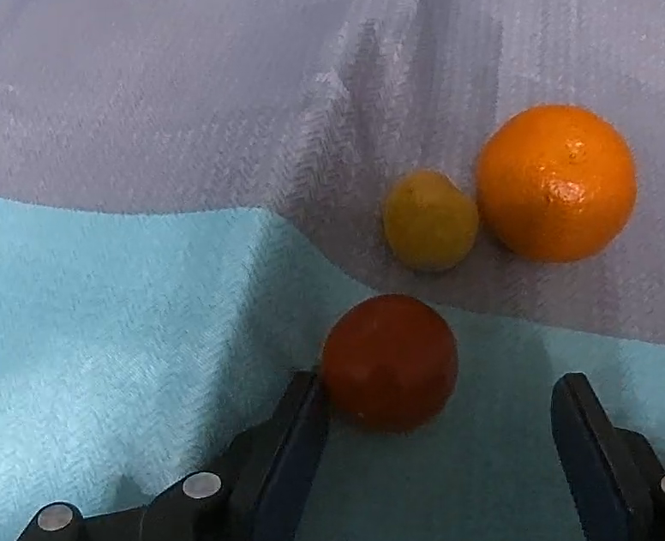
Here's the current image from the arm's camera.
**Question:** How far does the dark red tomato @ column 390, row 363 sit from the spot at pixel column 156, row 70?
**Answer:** 138 mm

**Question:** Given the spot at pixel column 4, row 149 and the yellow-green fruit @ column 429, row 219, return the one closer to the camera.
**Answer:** the yellow-green fruit @ column 429, row 219

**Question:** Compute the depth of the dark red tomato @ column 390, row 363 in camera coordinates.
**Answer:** 110 mm

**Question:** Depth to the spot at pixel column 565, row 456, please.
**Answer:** 100 mm

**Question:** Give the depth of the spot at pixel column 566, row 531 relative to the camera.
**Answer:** 117 mm

